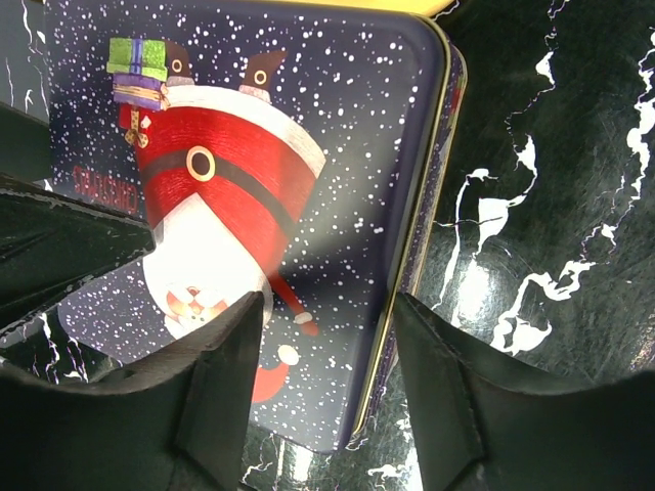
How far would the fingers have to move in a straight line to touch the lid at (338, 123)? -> 64 mm
